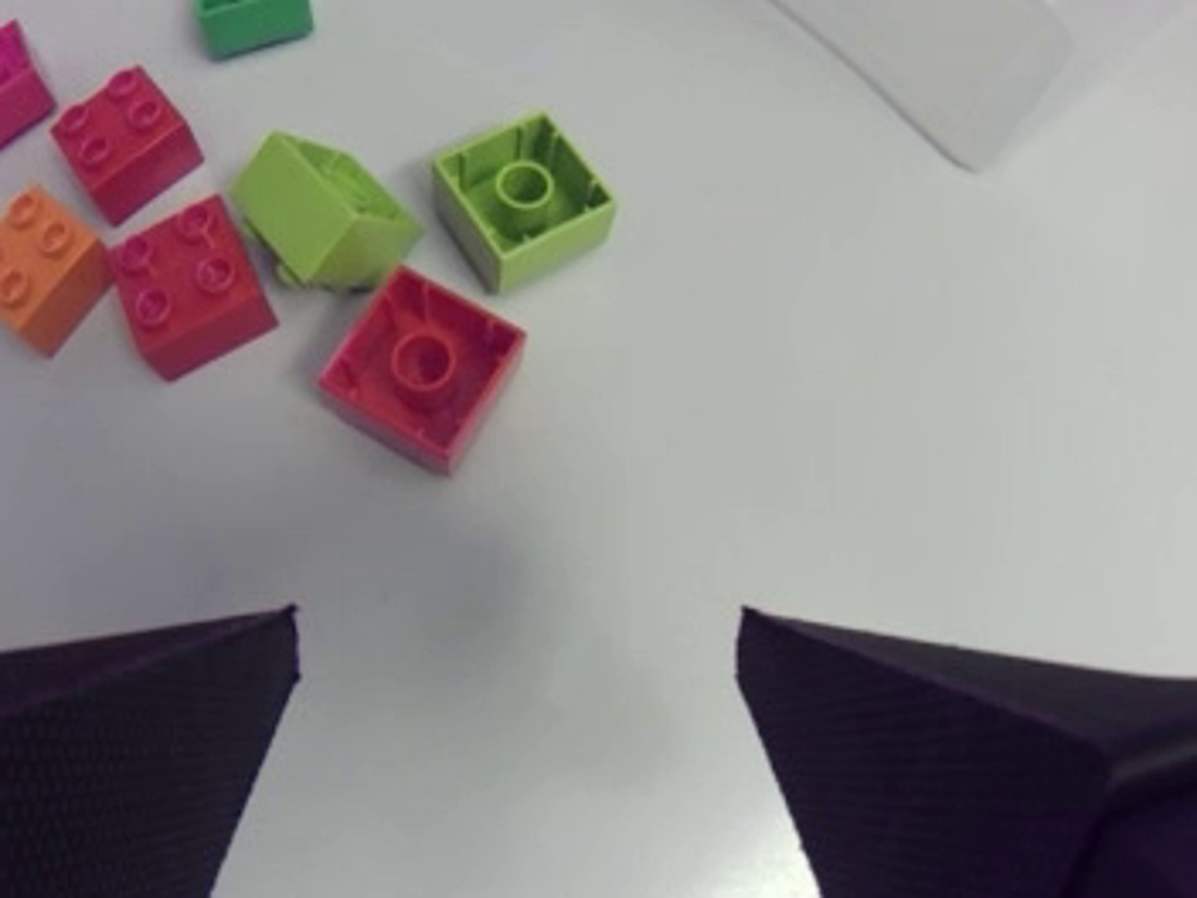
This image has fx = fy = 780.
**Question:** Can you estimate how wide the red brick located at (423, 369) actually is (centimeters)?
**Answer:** Just about 3.3 cm.

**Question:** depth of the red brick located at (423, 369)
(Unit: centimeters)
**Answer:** Roughly 16.7 cm.

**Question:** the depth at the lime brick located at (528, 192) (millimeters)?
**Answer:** Its depth is about 179 mm.

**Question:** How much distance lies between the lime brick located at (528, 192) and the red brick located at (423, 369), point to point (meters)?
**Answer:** It comes to 0.051 m.

